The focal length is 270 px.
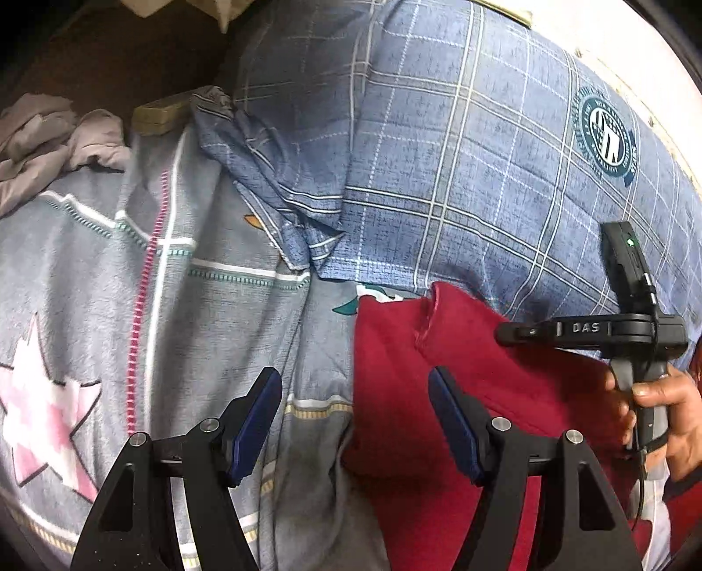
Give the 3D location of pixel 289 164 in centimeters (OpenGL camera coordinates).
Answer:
(-7.1, 14.8, -27.7)

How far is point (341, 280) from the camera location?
1.140 ft

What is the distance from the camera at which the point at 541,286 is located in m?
0.304

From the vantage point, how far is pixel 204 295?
0.190 metres

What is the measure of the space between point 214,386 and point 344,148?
10.37 inches

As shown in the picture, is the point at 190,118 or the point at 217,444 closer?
the point at 217,444

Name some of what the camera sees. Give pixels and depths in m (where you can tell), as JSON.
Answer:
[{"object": "small red garment", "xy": [401, 395]}, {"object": "grey patterned bedsheet", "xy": [211, 316], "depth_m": 0.190}, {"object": "crumpled grey-pink cloth", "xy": [48, 140]}]

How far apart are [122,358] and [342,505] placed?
163 millimetres

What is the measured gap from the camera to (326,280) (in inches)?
13.75

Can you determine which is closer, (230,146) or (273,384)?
(273,384)

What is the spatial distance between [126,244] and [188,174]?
0.350 ft

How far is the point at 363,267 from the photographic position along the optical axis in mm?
345

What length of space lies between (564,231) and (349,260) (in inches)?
11.59

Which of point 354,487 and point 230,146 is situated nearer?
point 354,487

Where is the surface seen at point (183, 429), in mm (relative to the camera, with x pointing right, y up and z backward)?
(-109, -86, -135)

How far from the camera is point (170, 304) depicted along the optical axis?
0.140 metres

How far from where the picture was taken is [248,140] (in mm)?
249

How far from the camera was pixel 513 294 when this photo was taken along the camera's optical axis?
0.322 meters
